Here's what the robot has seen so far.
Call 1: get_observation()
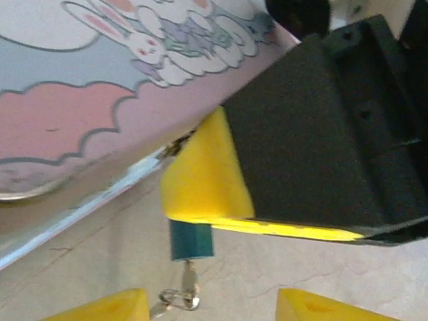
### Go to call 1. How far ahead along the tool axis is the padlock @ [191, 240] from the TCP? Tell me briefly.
The padlock @ [191, 240]: 3.1cm.

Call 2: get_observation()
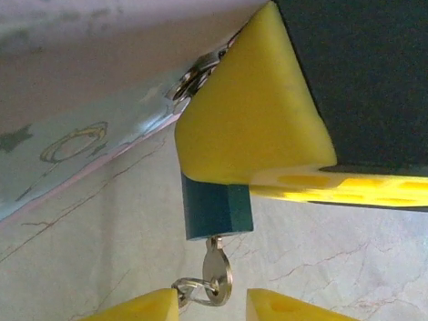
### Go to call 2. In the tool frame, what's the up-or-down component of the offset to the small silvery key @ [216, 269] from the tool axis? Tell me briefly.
Offset is 1.5cm up.

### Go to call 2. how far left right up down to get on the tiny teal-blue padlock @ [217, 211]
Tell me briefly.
Shift it 0.1cm to the right and 2.9cm up.

